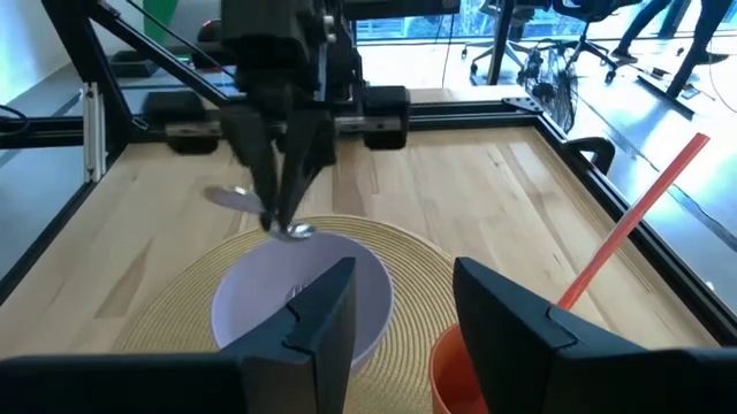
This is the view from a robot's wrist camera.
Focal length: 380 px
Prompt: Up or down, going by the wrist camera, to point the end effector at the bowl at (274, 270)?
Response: Down.

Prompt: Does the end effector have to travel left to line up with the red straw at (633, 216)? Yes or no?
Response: No.

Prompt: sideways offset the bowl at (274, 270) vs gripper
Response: 10.7 cm to the left.

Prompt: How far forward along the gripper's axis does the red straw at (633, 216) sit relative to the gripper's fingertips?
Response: 9.5 cm.

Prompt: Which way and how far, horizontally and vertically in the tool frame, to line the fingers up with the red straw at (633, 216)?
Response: 13.2 cm to the right, 2.1 cm down.

